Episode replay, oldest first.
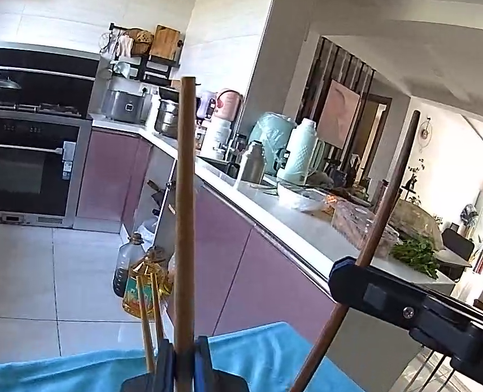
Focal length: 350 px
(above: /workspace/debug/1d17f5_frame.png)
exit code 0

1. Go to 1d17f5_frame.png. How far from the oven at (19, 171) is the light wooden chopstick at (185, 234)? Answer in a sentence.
The distance from the light wooden chopstick at (185, 234) to the oven at (19, 171) is 230 centimetres.
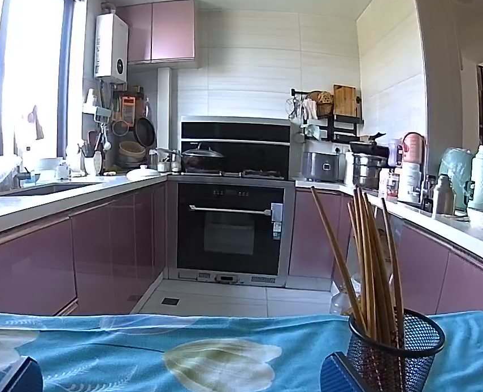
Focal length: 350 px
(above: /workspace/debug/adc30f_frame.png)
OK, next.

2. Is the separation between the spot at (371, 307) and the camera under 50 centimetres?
Yes
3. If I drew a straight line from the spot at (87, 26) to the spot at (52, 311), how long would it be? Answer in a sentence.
distance from the spot at (87, 26) to the spot at (52, 311) is roughly 214 centimetres
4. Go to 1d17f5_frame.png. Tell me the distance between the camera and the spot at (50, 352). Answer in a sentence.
The depth at the spot at (50, 352) is 114 centimetres.
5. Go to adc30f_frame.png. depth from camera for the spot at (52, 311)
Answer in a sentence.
The spot at (52, 311) has a depth from the camera of 94 centimetres.
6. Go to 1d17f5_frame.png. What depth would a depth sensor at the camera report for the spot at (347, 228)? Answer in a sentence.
The distance from the camera to the spot at (347, 228) is 102 centimetres.
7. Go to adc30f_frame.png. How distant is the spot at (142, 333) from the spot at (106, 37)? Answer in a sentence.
Between the spot at (106, 37) and the spot at (142, 333), the distance is 254 centimetres.
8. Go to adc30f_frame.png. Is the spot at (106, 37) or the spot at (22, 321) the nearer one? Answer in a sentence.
Comparing the spot at (106, 37) and the spot at (22, 321), the smaller distance from the camera belongs to the spot at (22, 321).
